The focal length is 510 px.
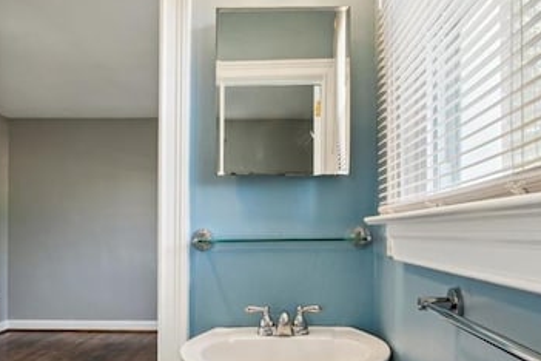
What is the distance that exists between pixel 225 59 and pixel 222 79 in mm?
64

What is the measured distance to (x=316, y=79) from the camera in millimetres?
1752

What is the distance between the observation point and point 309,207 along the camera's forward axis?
175cm

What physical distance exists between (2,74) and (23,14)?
1.40 m

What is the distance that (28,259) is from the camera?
5621 mm

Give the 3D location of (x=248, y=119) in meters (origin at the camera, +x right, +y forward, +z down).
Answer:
(-0.08, 1.71, -0.20)

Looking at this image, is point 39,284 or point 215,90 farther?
point 39,284

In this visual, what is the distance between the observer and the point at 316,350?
158 cm

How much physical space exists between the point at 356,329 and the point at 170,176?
0.79 meters

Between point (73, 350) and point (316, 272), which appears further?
point (73, 350)

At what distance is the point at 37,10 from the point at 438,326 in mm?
2870

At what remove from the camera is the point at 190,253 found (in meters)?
1.67

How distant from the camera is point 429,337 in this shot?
1.20 metres

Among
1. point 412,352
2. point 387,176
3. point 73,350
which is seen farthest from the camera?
point 73,350

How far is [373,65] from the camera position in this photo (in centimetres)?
179

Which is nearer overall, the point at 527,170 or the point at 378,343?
the point at 527,170

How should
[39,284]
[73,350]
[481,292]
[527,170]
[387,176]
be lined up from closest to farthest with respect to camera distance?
1. [527,170]
2. [481,292]
3. [387,176]
4. [73,350]
5. [39,284]

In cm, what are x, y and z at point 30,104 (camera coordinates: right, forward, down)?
(-251, 520, -79)

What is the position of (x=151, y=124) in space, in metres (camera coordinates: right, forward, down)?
(-1.38, 5.91, -0.64)

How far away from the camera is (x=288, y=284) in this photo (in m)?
1.71

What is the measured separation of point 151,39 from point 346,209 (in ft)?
7.53

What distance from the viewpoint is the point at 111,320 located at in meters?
5.65

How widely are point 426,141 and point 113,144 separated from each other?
16.6 feet
